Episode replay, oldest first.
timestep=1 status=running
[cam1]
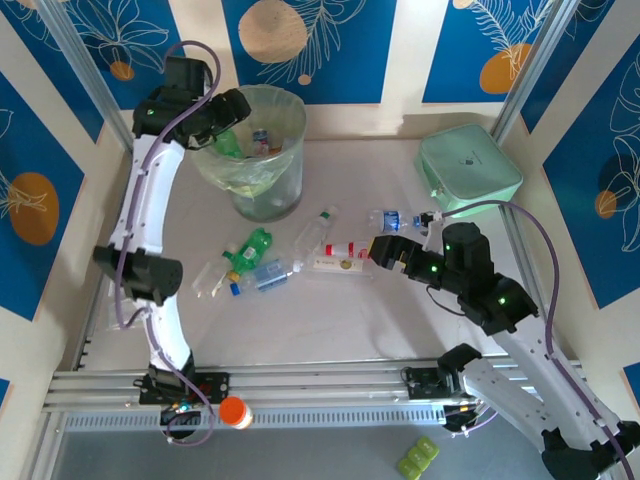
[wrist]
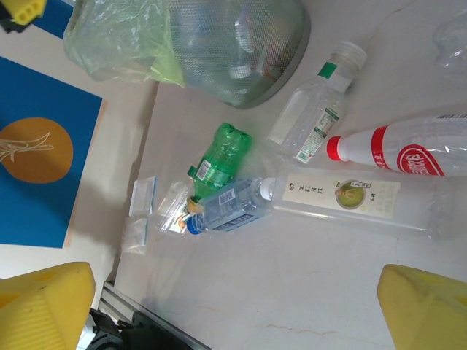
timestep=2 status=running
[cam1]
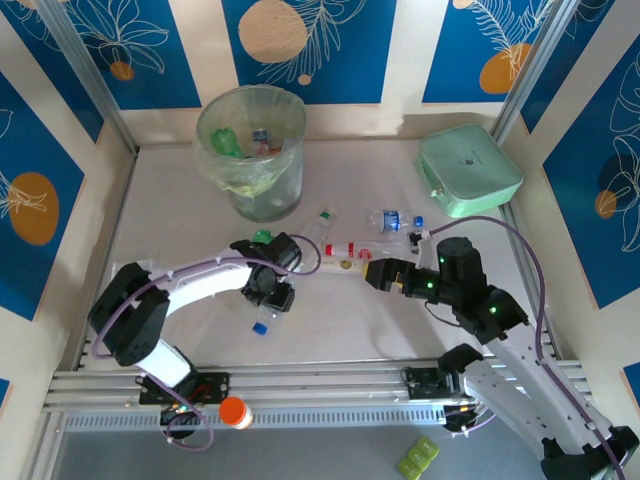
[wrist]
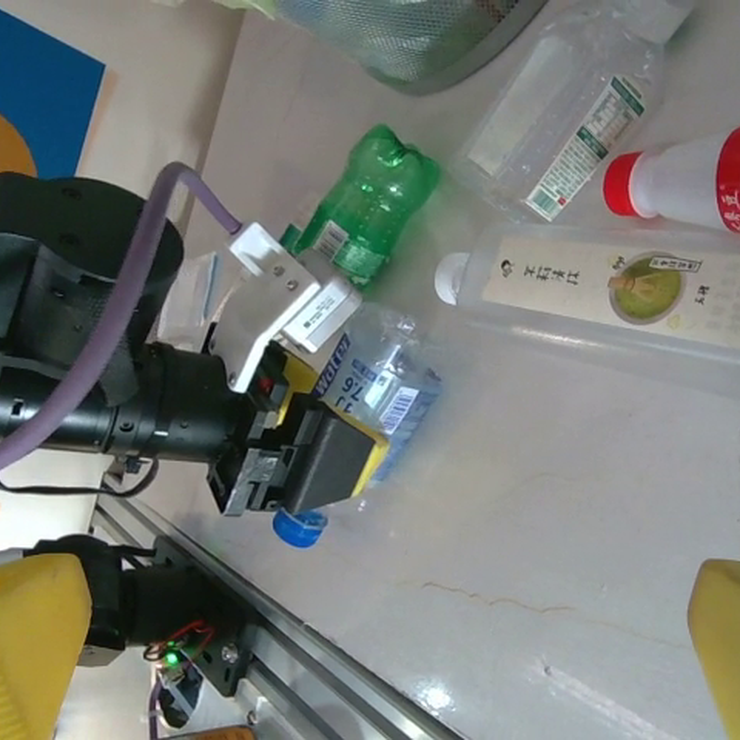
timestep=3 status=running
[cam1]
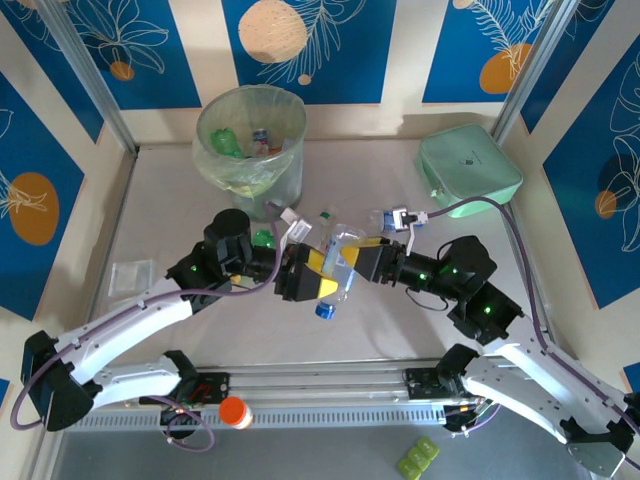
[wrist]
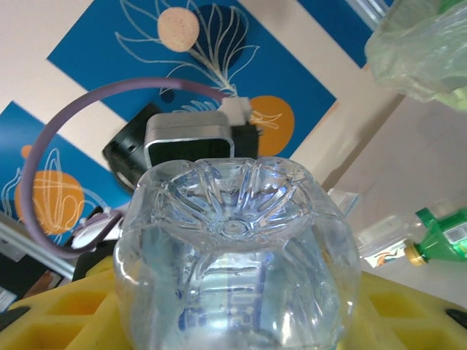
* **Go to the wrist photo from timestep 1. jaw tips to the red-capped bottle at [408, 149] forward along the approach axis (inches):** 6.7
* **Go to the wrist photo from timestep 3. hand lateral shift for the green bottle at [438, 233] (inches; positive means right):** 10.9
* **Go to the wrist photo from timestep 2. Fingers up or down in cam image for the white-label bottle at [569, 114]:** up
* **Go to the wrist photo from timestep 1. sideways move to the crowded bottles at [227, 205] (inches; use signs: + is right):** -0.4
